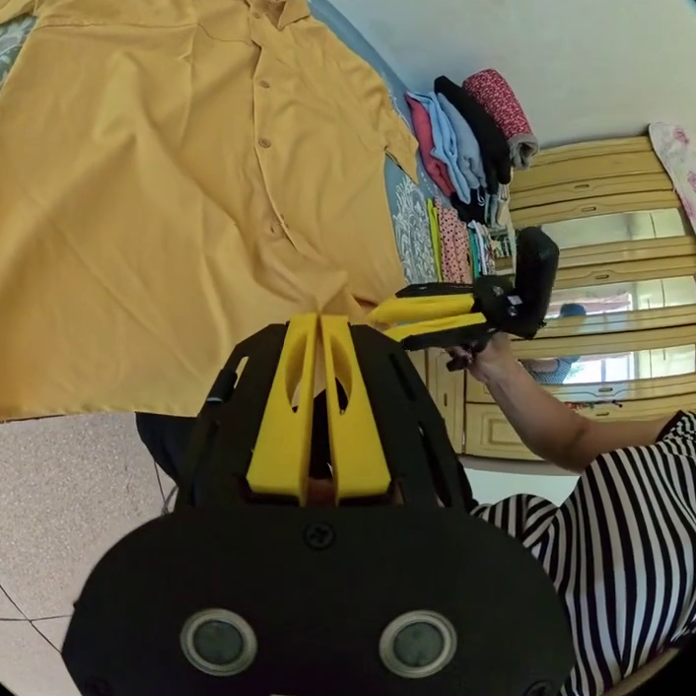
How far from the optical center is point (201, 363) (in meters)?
0.23

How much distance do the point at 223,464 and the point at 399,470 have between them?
1.80 inches

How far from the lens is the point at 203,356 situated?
0.744 feet

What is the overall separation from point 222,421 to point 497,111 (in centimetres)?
113.5

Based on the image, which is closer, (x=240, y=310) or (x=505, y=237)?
(x=240, y=310)

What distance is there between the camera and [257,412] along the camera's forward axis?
0.08 m

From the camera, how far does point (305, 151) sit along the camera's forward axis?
334mm

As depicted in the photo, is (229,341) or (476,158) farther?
(476,158)

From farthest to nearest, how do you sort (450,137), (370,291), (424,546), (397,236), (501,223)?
(501,223) > (450,137) > (397,236) > (370,291) > (424,546)

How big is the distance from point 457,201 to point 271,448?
4.078 feet

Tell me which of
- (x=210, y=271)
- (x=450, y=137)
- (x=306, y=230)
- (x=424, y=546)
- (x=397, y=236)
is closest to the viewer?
(x=424, y=546)

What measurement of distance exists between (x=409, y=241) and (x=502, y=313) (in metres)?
0.43

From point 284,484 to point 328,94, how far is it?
1.990ft

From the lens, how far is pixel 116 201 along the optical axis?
150 mm

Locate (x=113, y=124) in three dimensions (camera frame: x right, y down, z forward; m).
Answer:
(-0.195, -0.189, 0.129)

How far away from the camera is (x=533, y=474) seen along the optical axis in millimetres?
1472

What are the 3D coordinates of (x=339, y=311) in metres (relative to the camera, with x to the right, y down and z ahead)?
(-0.010, -0.047, 0.353)

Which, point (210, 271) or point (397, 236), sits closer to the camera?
point (210, 271)

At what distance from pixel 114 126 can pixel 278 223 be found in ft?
0.67

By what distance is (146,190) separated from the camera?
0.17m

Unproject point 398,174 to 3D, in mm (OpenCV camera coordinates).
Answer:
(139, -437, 616)

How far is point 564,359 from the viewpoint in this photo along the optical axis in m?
1.42

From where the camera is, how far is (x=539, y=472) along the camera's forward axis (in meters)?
1.46
